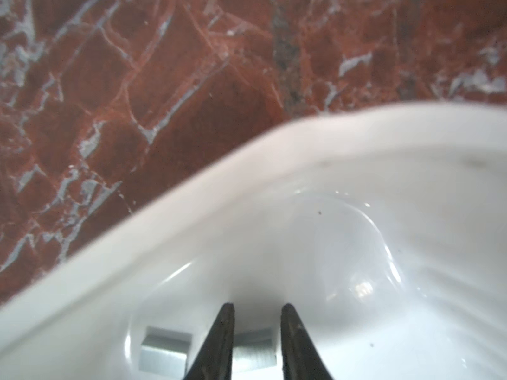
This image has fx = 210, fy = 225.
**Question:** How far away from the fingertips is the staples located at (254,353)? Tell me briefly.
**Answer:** 0.019 meters away.

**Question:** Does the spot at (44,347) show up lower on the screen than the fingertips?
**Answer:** Yes.

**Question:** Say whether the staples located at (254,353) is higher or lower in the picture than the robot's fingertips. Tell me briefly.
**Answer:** The staples located at (254,353) is lower in the picture.

